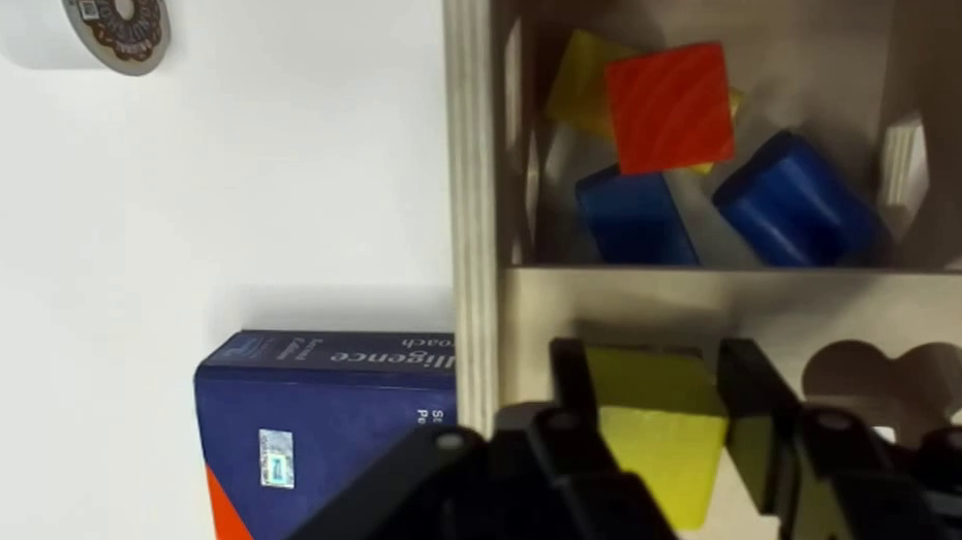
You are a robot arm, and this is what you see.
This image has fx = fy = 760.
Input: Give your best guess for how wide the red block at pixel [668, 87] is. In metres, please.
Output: Something like 0.029 metres.
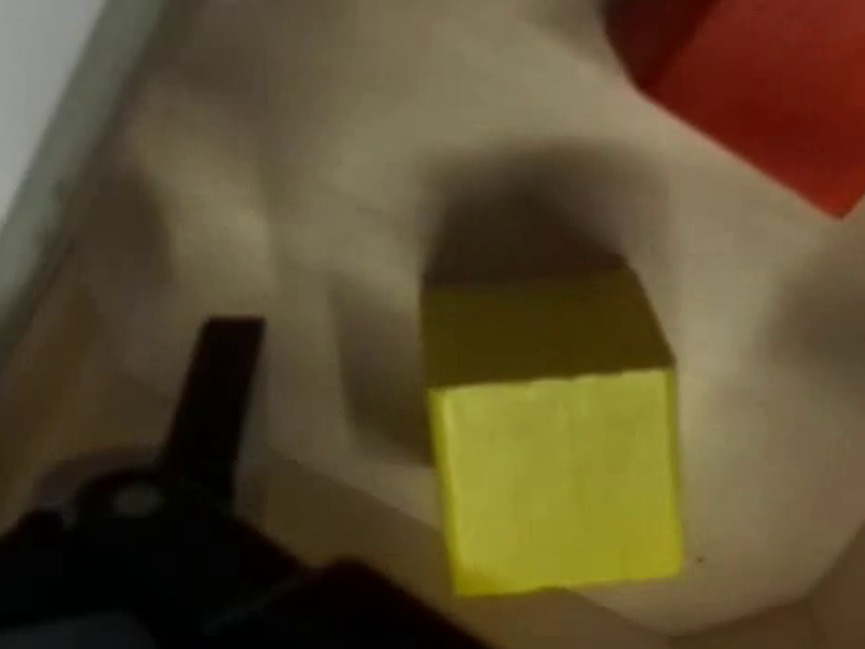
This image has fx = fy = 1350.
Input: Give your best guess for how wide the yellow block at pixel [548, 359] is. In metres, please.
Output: Something like 0.029 metres.
